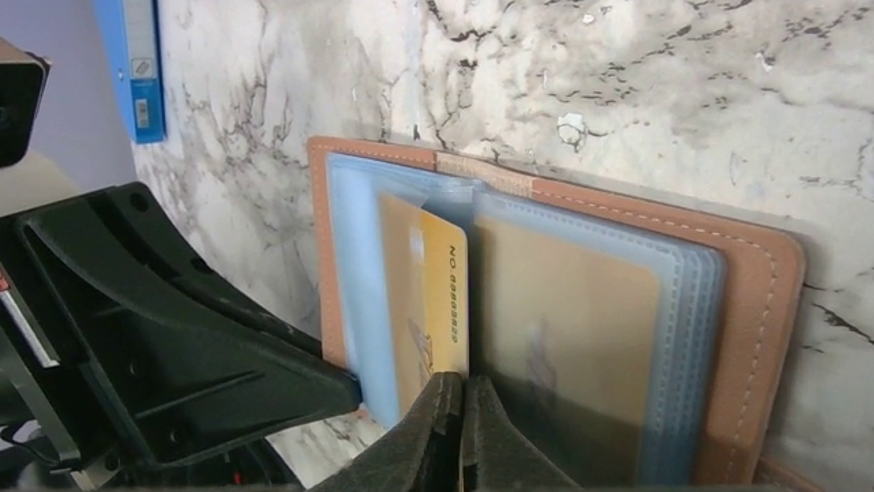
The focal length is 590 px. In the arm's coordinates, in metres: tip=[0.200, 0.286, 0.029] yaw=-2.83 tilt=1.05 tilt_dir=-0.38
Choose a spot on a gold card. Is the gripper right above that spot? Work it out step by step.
Gold card: at (427, 303)
Spot straight below the gripper: (516, 372)
Error right in the picture ≈ -0.020 m
Error up in the picture ≈ 0.017 m
Picture right, in the arm's axes = (cos(yaw), sin(yaw)) = (cos(-2.83), sin(-2.83)) = (-0.952, -0.307)
Picture up, in the arm's axes = (-sin(yaw), cos(yaw)) = (0.307, -0.952)
Move = error right × picture right + error up × picture up = -0.020 × (-0.952, -0.307) + 0.017 × (0.307, -0.952) = (0.024, -0.010) m
New position = tip + move = (0.200, 0.286) + (0.024, -0.010) = (0.224, 0.276) m
Length of the move = √(0.024² + (-0.010)²) = 0.026 m
Lined up (within 0.02 m)? 0.026 ≥ 0.02, so no
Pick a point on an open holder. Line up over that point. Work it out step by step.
Open holder: at (756, 337)
Spot straight below the gripper: (516, 372)
Error right in the picture ≈ 0.067 m
Error up in the picture ≈ 0.029 m
Picture right, in the arm's axes = (cos(yaw), sin(yaw)) = (cos(-2.83), sin(-2.83)) = (-0.952, -0.307)
Picture up, in the arm's axes = (-sin(yaw), cos(yaw)) = (0.307, -0.952)
Move = error right × picture right + error up × picture up = 0.067 × (-0.952, -0.307) + 0.029 × (0.307, -0.952) = (-0.055, -0.048) m
New position = tip + move = (0.200, 0.286) + (-0.055, -0.048) = (0.145, 0.238) m
Length of the move = √((-0.055)² + (-0.048)²) = 0.073 m
Already lined up (within 0.02 m)? 0.073 ≥ 0.02, so no
